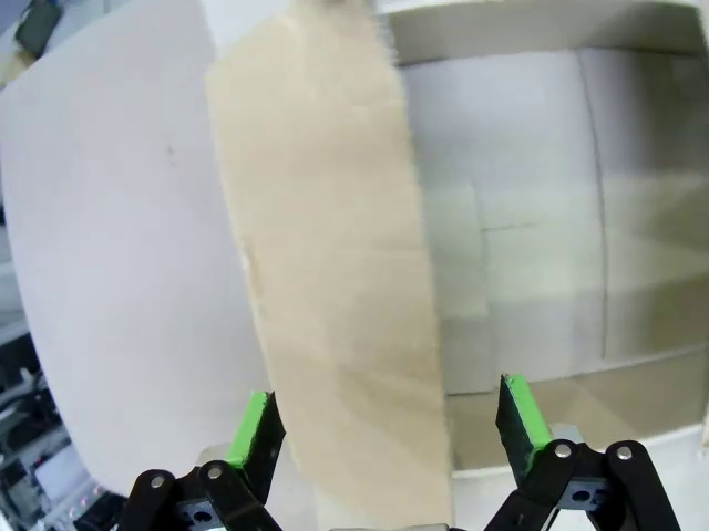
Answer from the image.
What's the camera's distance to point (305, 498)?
0.371 m.

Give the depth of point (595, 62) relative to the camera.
Its depth is about 0.225 m.

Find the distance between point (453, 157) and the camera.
Estimated at 0.267 m.

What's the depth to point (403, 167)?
About 0.115 m.

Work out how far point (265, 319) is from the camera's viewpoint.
Close to 0.203 m.

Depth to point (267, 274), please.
That's 0.188 m.

